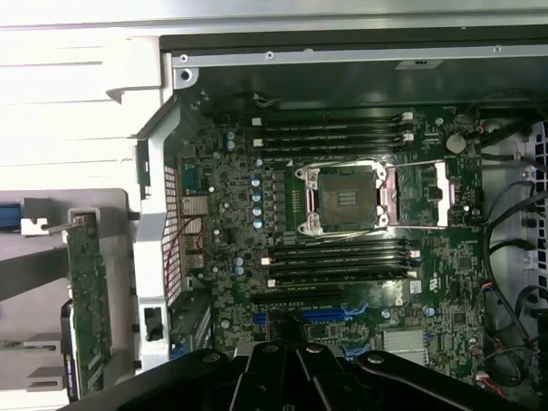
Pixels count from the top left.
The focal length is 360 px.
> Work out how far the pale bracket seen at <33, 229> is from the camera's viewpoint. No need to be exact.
Along the camera's viewing axis, the pale bracket seen at <33, 229> is 245 millimetres out.
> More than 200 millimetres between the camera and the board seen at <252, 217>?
yes
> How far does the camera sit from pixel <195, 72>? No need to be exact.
Pixel <195, 72> has a depth from the camera of 209 millimetres.
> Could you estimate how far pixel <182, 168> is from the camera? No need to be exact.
Measured from the camera, pixel <182, 168> is 342 millimetres away.
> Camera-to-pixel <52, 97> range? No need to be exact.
The range from the camera to pixel <52, 97> is 366 millimetres.
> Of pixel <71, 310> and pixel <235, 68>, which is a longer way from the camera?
Seen from the camera, of pixel <71, 310> and pixel <235, 68> the further one is pixel <71, 310>.
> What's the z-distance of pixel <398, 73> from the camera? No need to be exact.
The depth of pixel <398, 73> is 270 millimetres.
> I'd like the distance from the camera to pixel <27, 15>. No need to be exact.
The camera sees pixel <27, 15> at a depth of 363 millimetres.
